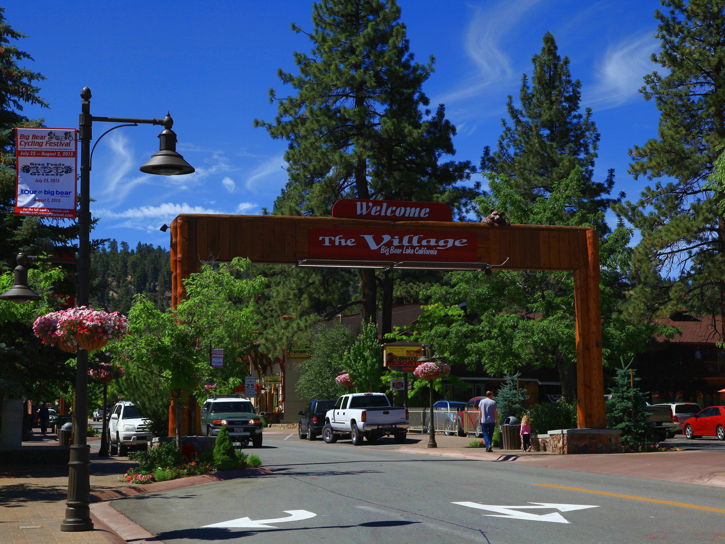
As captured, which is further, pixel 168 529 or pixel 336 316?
pixel 336 316

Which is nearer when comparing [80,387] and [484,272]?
[80,387]

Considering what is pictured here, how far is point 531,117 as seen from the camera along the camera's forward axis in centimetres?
4899

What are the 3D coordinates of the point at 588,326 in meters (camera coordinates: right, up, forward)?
(6.73, -1.61, 21.87)

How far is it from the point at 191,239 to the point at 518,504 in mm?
11850

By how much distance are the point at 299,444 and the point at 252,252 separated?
45.5 feet

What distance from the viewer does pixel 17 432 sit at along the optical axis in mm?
21723

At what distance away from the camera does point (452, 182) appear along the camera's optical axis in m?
42.2

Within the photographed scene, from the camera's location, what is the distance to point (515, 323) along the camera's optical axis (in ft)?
86.6

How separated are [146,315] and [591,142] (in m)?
38.4

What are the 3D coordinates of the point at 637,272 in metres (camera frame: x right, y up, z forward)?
(14.89, 0.00, 39.68)

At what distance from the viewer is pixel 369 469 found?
1794 cm

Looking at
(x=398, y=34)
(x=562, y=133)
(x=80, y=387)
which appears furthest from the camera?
(x=562, y=133)

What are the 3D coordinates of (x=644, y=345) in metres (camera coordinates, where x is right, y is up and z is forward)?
(11.75, -3.07, 30.57)

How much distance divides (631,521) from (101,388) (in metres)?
28.3

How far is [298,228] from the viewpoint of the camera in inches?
808

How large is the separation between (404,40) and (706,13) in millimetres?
16170

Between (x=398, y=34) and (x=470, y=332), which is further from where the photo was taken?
(x=398, y=34)

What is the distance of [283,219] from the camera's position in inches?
807

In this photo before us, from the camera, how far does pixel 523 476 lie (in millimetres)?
15636

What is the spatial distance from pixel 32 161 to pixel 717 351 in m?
53.1

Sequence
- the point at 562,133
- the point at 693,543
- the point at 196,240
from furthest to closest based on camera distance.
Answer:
the point at 562,133 → the point at 196,240 → the point at 693,543

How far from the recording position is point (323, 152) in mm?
38818
